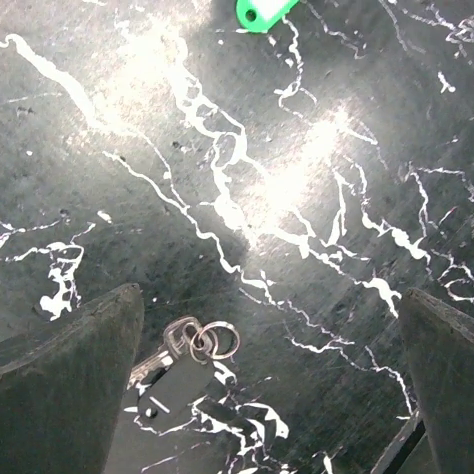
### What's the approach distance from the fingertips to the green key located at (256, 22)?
Approximately 14.6 cm

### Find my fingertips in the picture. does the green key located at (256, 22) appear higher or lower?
Higher

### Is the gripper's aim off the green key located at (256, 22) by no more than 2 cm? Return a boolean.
False

